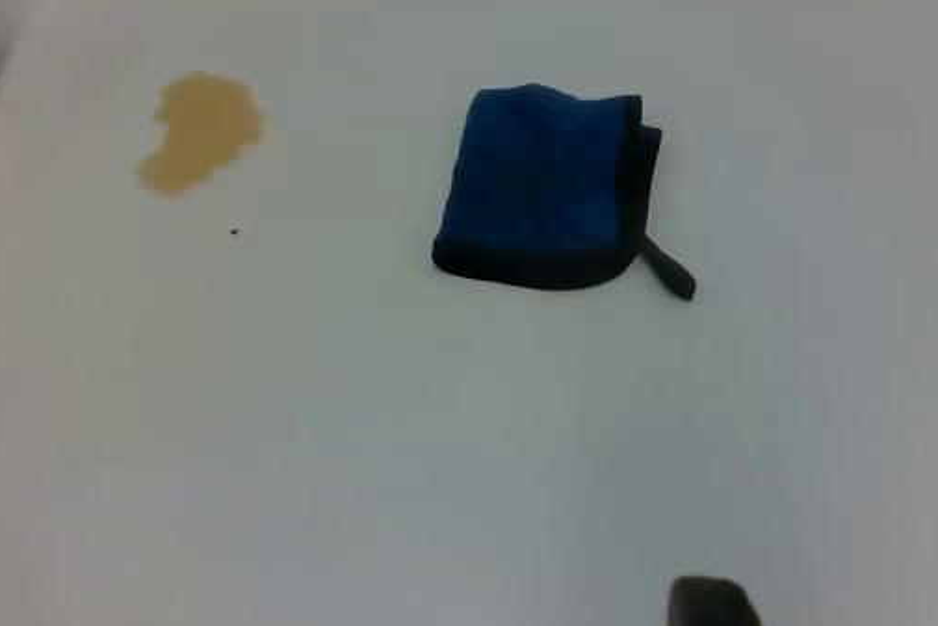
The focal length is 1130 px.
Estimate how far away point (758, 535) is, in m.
0.501
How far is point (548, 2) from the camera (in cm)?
68.6
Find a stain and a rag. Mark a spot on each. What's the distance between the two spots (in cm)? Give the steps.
Stain: pixel (199, 130), depth ≈ 63.6 cm
Rag: pixel (543, 190), depth ≈ 58.5 cm
Difference across the image ≈ 19.4 cm
Depth difference = 63.6 − 58.5 = 5.1 cm
Straight-line distance = √(difference across the image² + depth difference²) = √(19.4² + 5.1²) = 20.1 cm
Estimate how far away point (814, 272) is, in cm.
57.7
